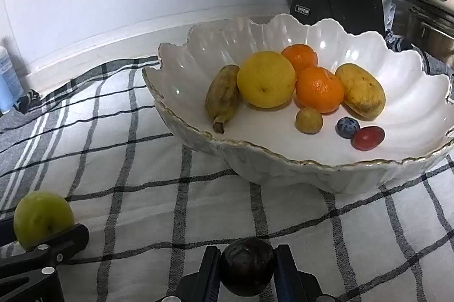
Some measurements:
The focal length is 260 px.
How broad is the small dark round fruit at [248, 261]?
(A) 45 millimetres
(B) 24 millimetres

(B) 24 millimetres

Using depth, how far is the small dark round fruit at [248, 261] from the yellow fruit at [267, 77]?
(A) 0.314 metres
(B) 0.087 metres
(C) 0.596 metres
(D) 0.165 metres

(D) 0.165 metres

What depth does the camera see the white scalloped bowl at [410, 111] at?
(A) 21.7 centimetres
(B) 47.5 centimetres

(A) 21.7 centimetres

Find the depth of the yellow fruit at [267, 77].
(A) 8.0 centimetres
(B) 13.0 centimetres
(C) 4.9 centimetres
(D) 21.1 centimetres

(D) 21.1 centimetres

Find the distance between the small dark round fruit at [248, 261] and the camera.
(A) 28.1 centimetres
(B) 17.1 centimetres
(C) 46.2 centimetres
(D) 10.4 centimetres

(D) 10.4 centimetres

